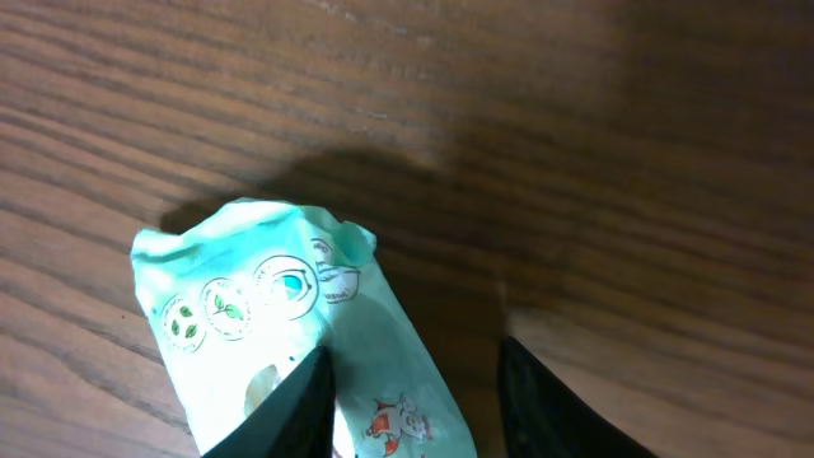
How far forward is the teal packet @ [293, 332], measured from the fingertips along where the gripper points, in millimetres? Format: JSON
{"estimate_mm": 5}
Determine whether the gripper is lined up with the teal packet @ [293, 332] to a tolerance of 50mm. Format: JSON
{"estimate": true}
